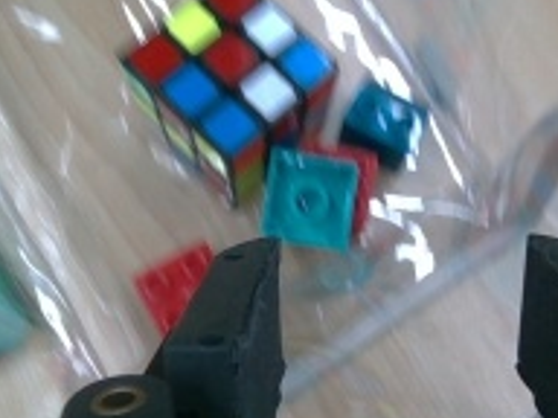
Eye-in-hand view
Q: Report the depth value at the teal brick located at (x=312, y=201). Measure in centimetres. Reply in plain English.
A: Estimated at 23.8 centimetres.
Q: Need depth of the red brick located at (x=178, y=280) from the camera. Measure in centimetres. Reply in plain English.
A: Its depth is about 24.5 centimetres.
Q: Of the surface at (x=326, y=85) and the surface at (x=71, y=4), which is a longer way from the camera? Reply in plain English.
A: The surface at (x=71, y=4) is more distant.
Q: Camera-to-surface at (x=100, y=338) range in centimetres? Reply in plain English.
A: The camera is 25.7 centimetres from the surface at (x=100, y=338).
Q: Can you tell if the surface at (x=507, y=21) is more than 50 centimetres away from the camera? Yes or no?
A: no
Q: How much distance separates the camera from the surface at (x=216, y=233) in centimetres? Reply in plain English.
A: 27.0 centimetres, roughly.
